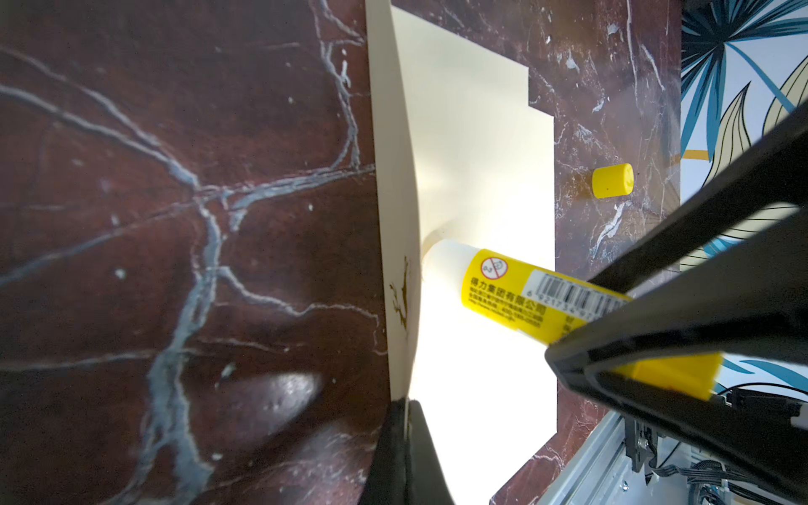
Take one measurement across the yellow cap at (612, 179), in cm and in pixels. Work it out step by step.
Physical span: about 2.5 cm
Edges: (610, 166), (615, 196)
Apparent span = sqrt((615 - 610)^2 + (196 - 166)^2) = 30 px
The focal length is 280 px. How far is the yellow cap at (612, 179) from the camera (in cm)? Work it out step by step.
Distance from the camera = focal length * physical span / apparent span = 280 * 2.5 / 30 = 23.3 cm
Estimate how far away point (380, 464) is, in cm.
6.7
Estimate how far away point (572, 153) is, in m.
0.23
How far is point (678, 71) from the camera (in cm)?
48.4
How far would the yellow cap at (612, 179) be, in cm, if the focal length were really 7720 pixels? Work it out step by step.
Distance from the camera = focal length * physical span / apparent span = 7720 * 2.5 / 30 = 643.3 cm
